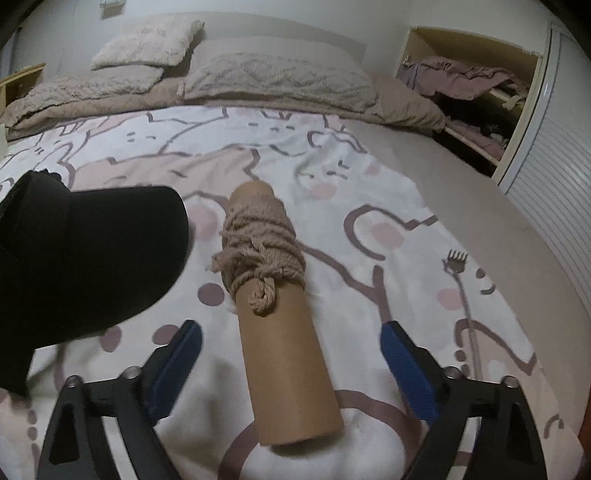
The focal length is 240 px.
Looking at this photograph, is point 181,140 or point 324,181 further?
point 181,140

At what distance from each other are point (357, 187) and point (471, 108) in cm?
93.4

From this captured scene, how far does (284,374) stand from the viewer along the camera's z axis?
0.096 m

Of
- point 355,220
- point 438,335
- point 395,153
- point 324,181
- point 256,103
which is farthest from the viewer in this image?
point 256,103

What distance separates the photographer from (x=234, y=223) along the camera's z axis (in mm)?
165

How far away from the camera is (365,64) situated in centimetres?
99.2

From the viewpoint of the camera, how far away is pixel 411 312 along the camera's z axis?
0.588 feet

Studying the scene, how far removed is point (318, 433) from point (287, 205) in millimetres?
228

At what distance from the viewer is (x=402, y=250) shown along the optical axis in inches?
9.64

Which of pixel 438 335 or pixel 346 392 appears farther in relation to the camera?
pixel 438 335

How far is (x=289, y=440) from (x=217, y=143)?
0.420 m

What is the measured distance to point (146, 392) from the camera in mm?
55

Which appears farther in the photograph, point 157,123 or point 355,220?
point 157,123

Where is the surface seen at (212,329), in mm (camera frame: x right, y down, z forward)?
(-54, 58, 141)

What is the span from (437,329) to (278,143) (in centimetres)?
38.9

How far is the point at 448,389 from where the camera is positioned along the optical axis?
55 mm

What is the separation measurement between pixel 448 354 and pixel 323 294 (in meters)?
0.120

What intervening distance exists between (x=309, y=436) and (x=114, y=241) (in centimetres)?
16.7

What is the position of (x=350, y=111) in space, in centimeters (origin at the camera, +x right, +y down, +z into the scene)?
(18.7, -44.6, 72.7)

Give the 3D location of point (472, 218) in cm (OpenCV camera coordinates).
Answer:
(33.8, -4.9, 36.6)

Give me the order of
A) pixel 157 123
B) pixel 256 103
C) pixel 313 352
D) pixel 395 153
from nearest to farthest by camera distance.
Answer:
pixel 313 352, pixel 157 123, pixel 395 153, pixel 256 103

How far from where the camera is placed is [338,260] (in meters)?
0.213

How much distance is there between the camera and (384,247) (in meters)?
0.242
